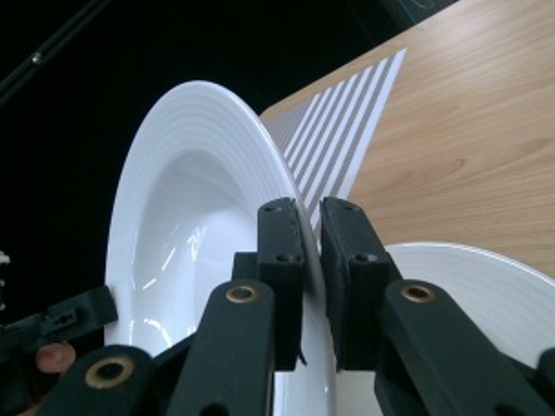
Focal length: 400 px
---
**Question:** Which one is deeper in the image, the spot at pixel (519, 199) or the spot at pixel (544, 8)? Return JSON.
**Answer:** {"value": "spot at pixel (544, 8)"}

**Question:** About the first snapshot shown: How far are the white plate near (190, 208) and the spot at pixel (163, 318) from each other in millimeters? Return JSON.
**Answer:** {"value_mm": 66}

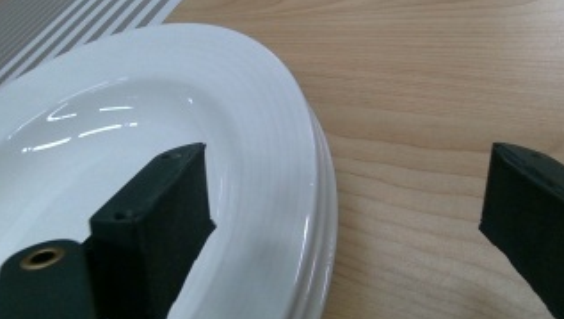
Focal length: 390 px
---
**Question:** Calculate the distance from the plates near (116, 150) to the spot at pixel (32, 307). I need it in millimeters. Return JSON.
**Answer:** {"value_mm": 150}

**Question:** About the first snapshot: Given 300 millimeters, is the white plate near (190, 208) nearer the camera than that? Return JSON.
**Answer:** {"value": true}

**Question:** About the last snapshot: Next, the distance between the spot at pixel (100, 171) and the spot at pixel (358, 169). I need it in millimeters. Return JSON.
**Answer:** {"value_mm": 125}

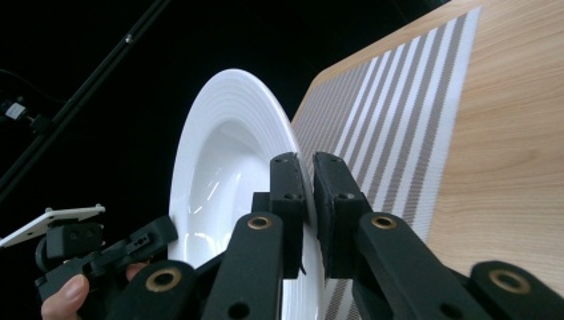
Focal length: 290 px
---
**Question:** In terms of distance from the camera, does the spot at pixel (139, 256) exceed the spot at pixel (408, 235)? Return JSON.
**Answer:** {"value": true}

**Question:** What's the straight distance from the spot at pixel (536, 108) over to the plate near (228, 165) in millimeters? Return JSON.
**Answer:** {"value_mm": 225}

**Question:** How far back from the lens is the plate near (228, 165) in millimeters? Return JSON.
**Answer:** {"value_mm": 218}

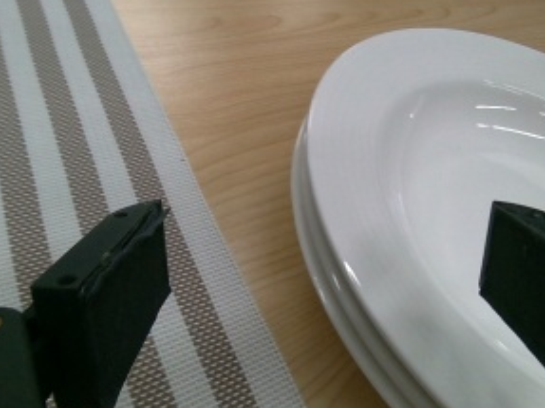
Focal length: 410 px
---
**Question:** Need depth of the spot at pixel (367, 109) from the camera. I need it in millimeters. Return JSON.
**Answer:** {"value_mm": 152}

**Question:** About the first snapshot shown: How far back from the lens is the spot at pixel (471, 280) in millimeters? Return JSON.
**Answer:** {"value_mm": 151}

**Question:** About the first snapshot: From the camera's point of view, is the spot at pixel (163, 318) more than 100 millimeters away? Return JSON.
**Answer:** {"value": true}

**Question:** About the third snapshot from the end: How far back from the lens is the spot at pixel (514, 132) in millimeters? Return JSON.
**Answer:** {"value_mm": 156}

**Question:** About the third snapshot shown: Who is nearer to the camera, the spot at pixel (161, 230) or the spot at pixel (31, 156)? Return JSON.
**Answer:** {"value": "spot at pixel (161, 230)"}

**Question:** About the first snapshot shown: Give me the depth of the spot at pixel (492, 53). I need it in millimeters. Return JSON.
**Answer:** {"value_mm": 317}

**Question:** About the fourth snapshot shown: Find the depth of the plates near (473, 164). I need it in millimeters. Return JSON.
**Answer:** {"value_mm": 190}

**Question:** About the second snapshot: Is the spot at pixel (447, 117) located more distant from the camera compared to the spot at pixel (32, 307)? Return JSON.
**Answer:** {"value": true}

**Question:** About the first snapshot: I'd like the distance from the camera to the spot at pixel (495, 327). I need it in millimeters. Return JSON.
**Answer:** {"value_mm": 137}

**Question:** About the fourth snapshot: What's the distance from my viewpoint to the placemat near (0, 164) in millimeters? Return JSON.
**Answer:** {"value_mm": 161}

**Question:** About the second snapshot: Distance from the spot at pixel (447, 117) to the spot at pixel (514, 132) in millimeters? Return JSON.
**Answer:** {"value_mm": 29}

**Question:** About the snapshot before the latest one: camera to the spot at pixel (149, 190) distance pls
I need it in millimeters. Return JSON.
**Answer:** {"value_mm": 1071}

